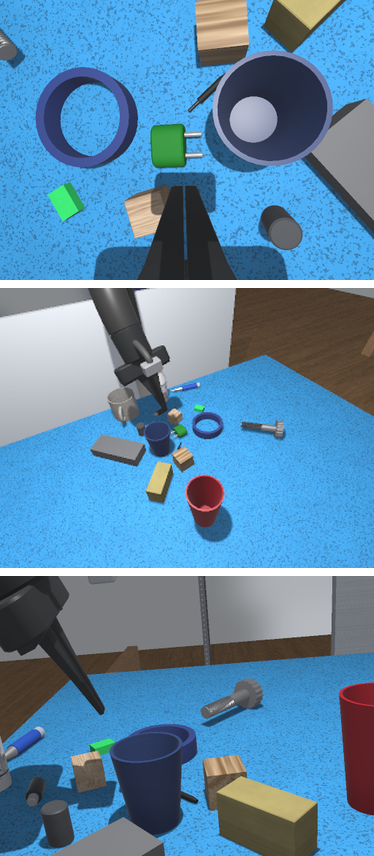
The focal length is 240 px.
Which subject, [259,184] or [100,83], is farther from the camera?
[100,83]

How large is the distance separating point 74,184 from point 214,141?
5.95 inches

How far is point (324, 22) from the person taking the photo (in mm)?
217

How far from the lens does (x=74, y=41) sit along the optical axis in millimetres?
251

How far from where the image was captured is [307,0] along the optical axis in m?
0.175

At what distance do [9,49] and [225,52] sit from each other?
208 millimetres

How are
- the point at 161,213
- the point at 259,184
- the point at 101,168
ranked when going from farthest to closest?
1. the point at 101,168
2. the point at 259,184
3. the point at 161,213

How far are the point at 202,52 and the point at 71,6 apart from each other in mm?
160

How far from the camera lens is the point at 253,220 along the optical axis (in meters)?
0.225

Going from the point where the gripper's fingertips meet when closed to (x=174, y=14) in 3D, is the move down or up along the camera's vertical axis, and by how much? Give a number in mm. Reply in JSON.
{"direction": "up", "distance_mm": 150}

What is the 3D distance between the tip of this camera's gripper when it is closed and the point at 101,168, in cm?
14.5

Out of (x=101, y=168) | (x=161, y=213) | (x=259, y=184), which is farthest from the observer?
(x=101, y=168)

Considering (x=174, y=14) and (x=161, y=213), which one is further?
(x=174, y=14)

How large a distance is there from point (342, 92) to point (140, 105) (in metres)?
0.187

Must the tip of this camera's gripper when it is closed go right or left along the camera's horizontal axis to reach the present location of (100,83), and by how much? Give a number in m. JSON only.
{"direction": "left", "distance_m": 0.086}

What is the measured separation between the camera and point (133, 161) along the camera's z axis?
9.52 inches

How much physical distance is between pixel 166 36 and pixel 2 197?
0.245m

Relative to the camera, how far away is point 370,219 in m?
0.189

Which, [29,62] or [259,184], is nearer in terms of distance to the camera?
[259,184]

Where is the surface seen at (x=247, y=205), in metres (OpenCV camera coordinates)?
(0.057, 0.062, 0.226)

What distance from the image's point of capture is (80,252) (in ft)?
0.819

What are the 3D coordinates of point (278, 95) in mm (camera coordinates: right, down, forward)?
(74, -37, 197)

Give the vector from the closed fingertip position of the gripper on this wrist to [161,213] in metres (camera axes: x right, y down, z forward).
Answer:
(-0.020, 0.036, 0.074)

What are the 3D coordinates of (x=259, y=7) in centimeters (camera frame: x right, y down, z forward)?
(6.8, -12.4, 22.5)

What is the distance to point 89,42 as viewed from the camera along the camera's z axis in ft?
0.816

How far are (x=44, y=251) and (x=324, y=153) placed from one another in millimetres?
287

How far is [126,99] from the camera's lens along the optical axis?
21.9cm
